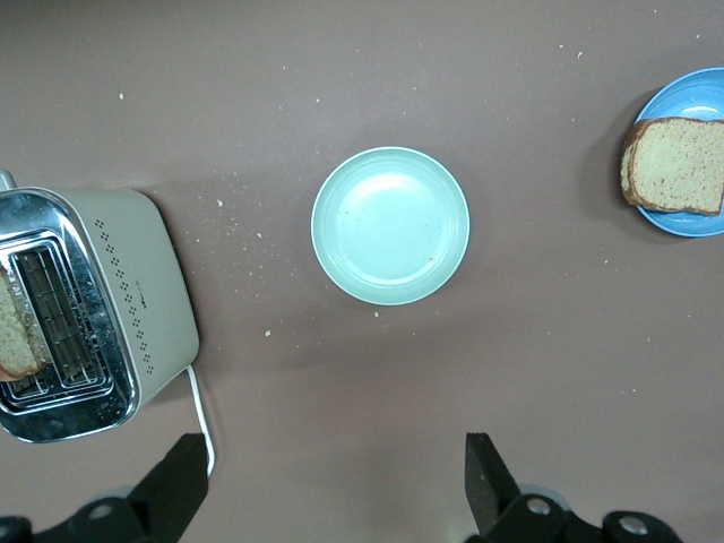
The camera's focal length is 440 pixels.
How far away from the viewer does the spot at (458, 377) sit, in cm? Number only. 60.6
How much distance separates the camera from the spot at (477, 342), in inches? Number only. 23.5
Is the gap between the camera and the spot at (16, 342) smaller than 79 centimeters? yes
